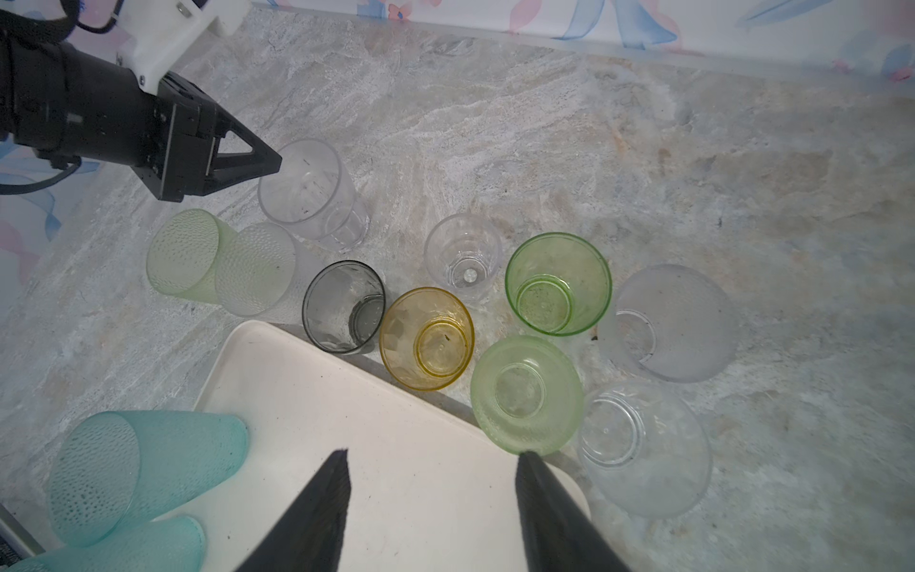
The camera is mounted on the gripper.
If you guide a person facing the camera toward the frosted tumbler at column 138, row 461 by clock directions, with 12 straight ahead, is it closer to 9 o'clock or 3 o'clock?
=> 3 o'clock
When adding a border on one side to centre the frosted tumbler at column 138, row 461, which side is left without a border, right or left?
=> right
